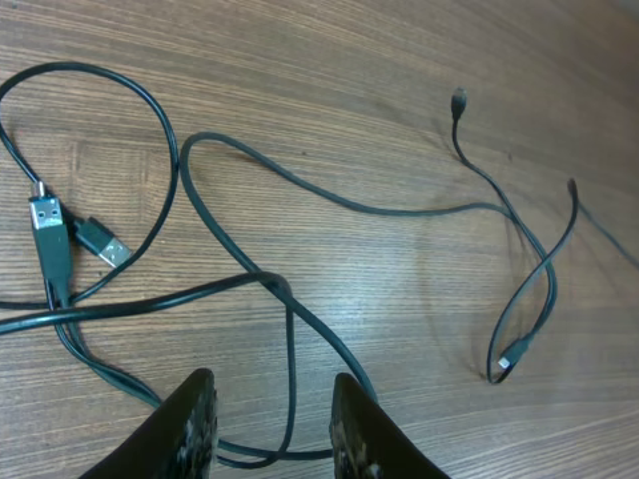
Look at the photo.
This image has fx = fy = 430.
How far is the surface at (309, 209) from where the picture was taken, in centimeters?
29.9 centimeters
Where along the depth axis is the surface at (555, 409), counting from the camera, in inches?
17.4 inches
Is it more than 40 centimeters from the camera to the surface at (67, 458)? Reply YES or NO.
NO
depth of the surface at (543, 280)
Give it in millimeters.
450 millimeters
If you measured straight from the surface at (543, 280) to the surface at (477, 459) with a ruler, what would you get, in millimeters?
188 millimeters
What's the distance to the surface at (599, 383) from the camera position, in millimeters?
491 millimeters
